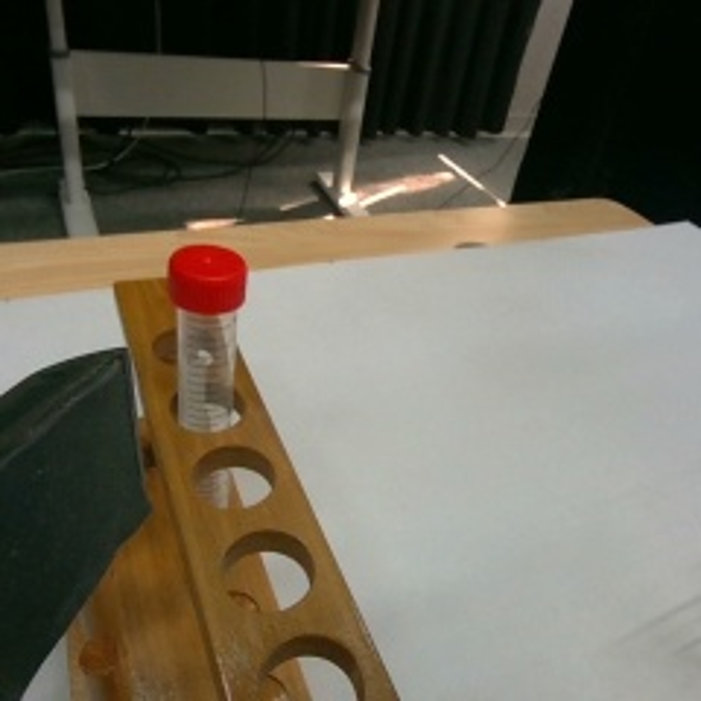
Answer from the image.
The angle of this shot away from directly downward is 53°.
